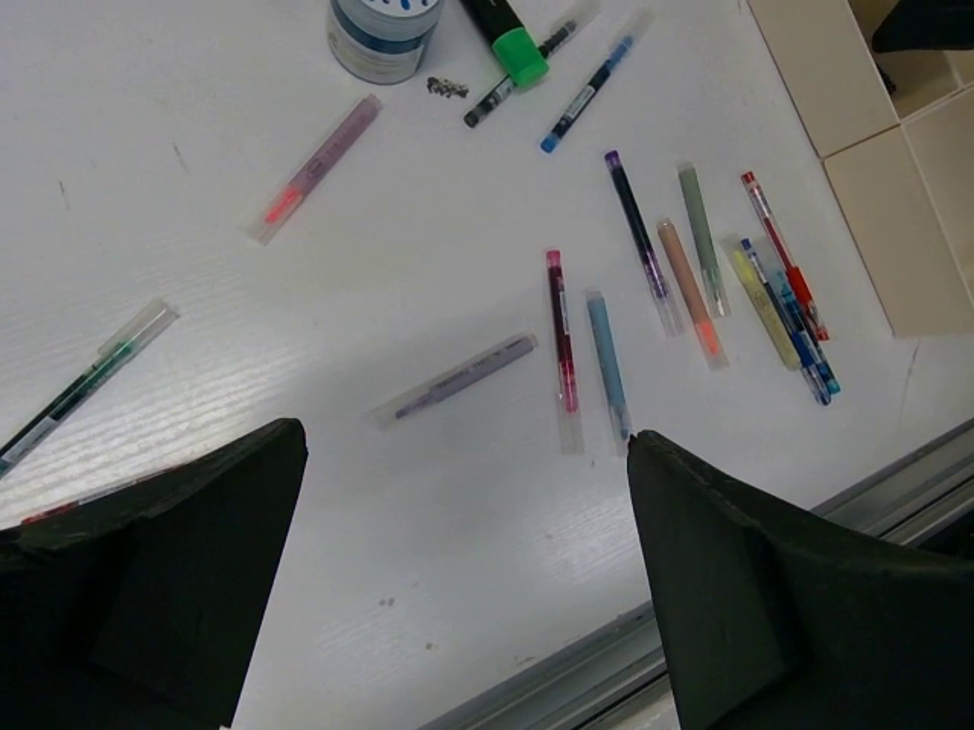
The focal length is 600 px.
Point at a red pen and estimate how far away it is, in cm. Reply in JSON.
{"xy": [569, 414], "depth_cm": 41.4}
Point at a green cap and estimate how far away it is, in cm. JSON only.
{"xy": [515, 49], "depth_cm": 39.2}
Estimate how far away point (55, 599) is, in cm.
6.6
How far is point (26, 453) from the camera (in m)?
0.318
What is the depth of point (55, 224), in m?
0.328
